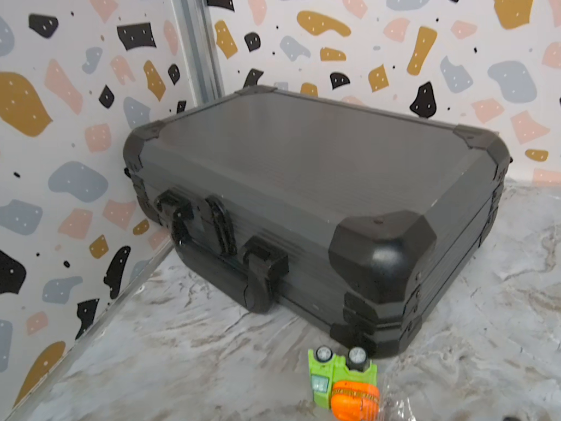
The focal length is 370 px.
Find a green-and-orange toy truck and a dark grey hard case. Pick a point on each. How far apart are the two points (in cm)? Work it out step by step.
Green-and-orange toy truck: pixel (345, 391), depth ≈ 22.6 cm
Dark grey hard case: pixel (327, 207), depth ≈ 25.3 cm
Offset in the image plane ≈ 10.8 cm
Depth offset = 25.3 - 22.6 = 2.7 cm
Straight-line distance = √(offset in the image plane² + depth offset²) = √(10.8² + 2.7²) = 11.1 cm
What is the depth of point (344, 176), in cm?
28.4
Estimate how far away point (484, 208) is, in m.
0.316
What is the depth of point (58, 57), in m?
0.329
